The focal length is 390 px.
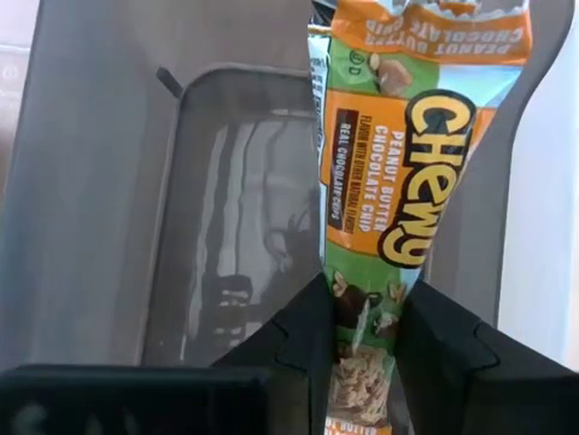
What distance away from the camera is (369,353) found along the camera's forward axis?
3.38 inches

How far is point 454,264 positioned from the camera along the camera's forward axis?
171 millimetres

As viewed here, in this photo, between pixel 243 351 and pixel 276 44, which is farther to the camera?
pixel 276 44

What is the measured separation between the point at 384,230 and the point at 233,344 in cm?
11.6

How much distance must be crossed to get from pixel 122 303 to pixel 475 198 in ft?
0.531

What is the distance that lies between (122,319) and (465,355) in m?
0.147

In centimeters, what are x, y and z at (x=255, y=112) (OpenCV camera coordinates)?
(-1.5, -4.7, 17.8)

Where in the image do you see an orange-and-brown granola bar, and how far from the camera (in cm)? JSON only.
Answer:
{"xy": [405, 157], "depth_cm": 6.4}

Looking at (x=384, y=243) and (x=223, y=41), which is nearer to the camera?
(x=384, y=243)

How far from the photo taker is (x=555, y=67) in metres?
0.179

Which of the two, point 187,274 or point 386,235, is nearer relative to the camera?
point 386,235

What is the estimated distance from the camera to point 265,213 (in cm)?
17.2

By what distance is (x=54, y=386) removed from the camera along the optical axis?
37 millimetres

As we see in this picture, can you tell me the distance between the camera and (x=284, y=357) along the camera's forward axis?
62 millimetres

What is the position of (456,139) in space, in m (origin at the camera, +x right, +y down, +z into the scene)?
(0.027, -0.012, 0.061)

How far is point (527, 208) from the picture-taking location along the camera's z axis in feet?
0.567

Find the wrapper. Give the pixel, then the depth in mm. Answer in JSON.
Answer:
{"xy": [367, 307], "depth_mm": 81}

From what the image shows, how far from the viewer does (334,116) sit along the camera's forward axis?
0.214 feet

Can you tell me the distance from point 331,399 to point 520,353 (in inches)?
1.79
